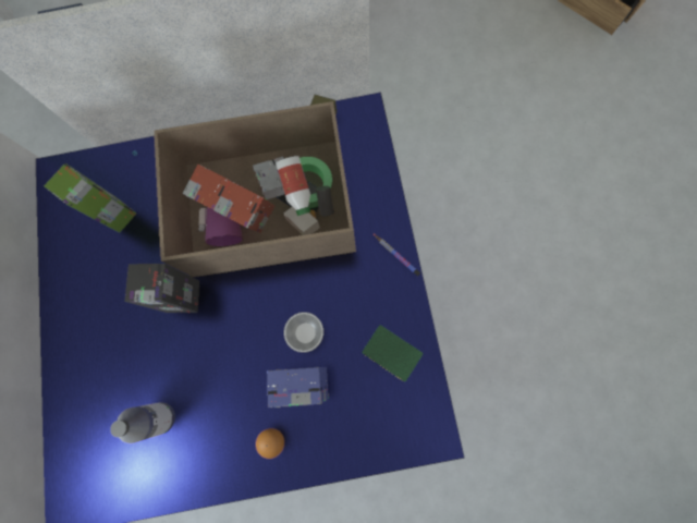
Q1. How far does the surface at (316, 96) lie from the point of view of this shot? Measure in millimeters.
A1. 1135 mm.

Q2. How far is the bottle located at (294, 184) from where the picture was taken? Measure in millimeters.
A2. 955 mm, roughly.

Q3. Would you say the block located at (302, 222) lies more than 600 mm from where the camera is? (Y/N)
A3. Y

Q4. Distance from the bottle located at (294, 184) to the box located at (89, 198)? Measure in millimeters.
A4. Straight line: 446 mm.

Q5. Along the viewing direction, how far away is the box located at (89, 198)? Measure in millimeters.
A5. Roughly 984 mm.

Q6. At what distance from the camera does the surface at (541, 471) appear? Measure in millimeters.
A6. 1737 mm or so.

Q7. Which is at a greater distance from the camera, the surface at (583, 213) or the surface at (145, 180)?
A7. My answer is the surface at (583, 213).

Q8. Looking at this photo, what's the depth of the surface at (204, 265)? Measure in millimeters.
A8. Around 1017 mm.

